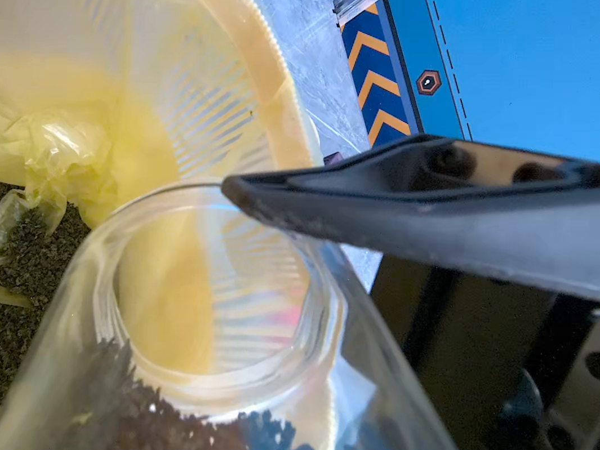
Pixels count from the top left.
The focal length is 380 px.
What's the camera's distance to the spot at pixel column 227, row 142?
approx. 21.5 cm
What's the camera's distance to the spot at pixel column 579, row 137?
approx. 68.1 cm
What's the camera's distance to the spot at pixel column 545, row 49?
approx. 67.8 cm
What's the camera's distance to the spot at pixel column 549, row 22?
approx. 66.9 cm
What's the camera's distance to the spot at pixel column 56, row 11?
approx. 15.3 cm
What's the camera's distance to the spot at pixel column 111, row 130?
approx. 25.7 cm
